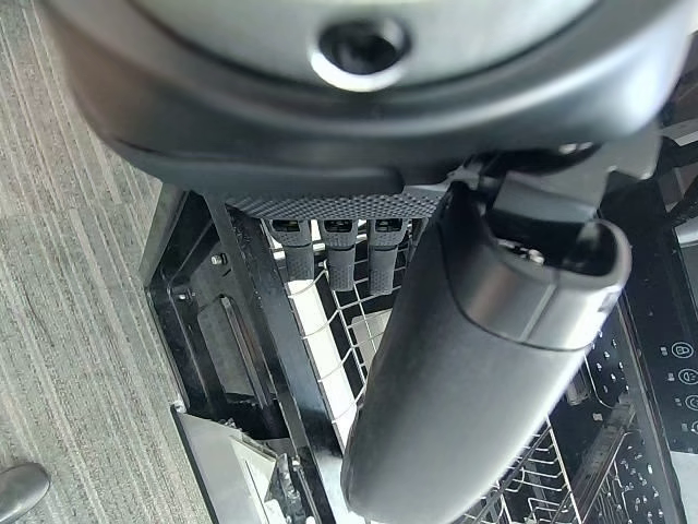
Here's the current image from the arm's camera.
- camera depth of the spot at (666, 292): 29.7 centimeters
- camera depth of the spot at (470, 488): 7.3 centimeters
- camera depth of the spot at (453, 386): 6.2 centimeters
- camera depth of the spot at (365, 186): 6.5 centimeters
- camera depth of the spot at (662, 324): 30.7 centimeters
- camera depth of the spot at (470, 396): 6.2 centimeters
